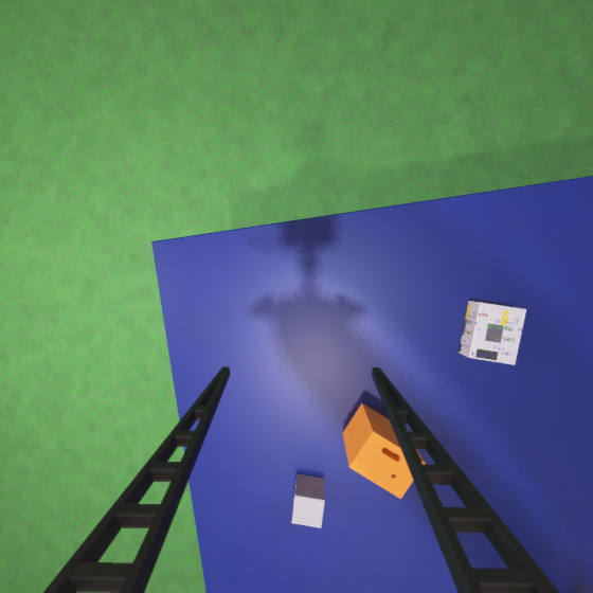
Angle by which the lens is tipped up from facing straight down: 5 deg
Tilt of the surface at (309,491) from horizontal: 89 deg
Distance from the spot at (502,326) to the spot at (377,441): 19 centimeters
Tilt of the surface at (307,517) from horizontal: 0 deg
